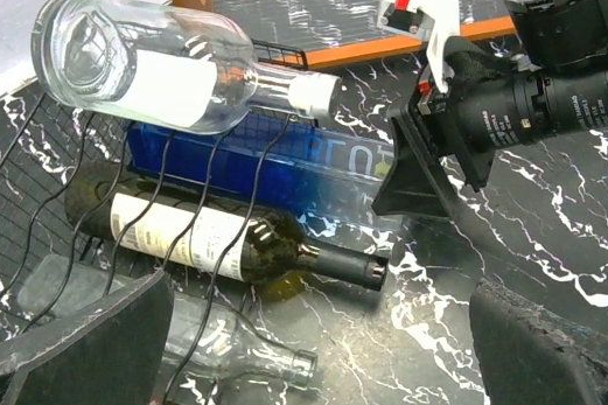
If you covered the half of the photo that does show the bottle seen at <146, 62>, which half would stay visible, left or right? right
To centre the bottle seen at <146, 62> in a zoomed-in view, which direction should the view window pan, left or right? left
